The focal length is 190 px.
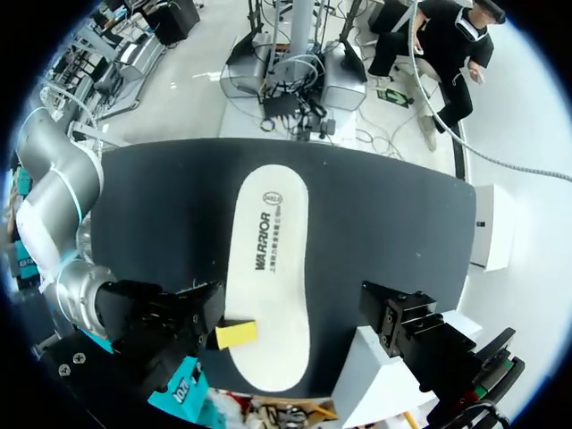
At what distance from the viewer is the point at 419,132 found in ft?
3.667

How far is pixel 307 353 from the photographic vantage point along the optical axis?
6.37 inches

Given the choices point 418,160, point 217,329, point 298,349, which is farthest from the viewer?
point 418,160

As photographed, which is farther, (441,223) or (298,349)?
(441,223)

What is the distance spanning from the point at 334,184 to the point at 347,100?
818 millimetres

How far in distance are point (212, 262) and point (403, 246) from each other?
40.8cm

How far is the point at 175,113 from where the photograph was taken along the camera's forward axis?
39.53 inches

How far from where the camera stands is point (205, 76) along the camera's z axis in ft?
3.266

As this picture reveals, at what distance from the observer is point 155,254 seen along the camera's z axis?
13.54 inches

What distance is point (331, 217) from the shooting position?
0.354 metres

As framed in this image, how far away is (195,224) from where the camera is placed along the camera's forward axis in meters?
0.345

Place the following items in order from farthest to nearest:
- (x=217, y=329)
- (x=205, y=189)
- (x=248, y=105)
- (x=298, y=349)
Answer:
(x=248, y=105) → (x=205, y=189) → (x=298, y=349) → (x=217, y=329)

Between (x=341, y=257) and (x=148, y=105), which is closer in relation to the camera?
(x=341, y=257)

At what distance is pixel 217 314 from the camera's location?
0.293 feet

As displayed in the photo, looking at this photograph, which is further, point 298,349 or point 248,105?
point 248,105

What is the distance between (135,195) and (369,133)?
1287 mm

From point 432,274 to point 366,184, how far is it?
0.298 metres

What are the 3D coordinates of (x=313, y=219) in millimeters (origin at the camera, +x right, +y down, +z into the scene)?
(41, -1, 353)

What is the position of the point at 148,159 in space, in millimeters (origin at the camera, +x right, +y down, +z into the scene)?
(-335, -141, 334)

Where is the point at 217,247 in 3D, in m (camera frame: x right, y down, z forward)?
(-0.145, 0.054, 0.349)

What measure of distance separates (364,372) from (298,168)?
43.7cm

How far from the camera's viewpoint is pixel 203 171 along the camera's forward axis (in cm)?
34.0

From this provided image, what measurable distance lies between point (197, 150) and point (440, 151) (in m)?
1.681
